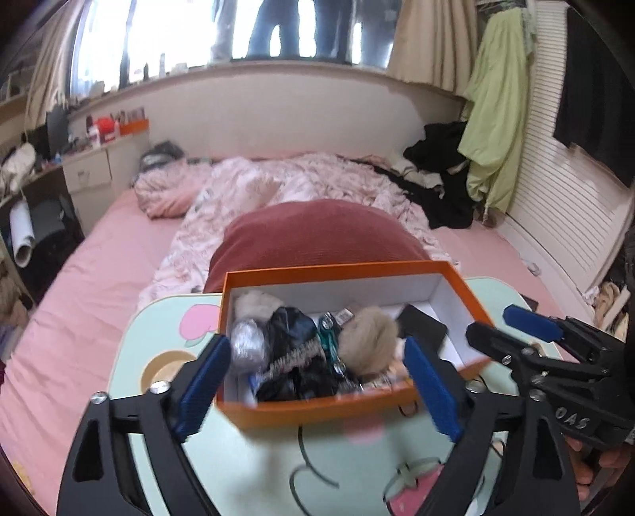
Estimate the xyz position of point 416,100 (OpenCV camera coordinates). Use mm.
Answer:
(518, -917, 1025)

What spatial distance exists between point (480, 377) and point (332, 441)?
0.169m

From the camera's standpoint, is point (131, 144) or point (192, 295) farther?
point (131, 144)

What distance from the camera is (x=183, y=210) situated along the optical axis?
0.724 meters

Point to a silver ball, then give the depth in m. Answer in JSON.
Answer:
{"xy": [248, 345], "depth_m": 0.170}

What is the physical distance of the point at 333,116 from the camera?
3.641 feet

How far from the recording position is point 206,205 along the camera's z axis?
600mm

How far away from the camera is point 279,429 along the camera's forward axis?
169 millimetres

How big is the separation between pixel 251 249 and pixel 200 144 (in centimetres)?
116.1

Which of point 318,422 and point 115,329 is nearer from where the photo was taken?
point 318,422

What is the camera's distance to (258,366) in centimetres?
16.6

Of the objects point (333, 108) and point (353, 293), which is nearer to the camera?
point (353, 293)

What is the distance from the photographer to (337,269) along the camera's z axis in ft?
0.756

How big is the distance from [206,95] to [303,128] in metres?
0.557

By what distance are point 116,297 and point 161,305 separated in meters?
0.350

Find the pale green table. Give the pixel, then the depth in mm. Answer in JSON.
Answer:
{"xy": [246, 472], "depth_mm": 135}

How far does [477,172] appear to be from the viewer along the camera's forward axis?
90.8cm

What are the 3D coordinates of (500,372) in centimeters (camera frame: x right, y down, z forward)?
(20.7, 11.8, 20.9)

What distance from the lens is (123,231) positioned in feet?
2.046

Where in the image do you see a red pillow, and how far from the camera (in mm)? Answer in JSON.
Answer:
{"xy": [318, 234], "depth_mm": 347}
